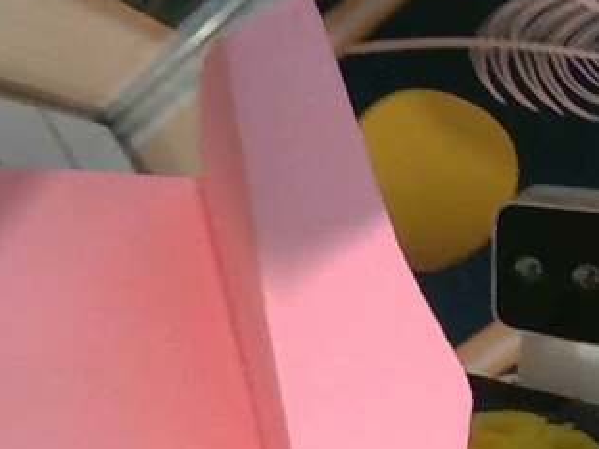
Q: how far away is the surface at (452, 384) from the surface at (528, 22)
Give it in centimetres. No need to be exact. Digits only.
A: 65
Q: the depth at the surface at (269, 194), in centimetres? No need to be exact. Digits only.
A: 12
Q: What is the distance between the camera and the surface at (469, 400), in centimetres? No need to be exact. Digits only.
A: 15
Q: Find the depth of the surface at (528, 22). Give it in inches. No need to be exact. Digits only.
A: 29
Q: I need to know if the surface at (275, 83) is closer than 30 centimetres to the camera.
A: yep
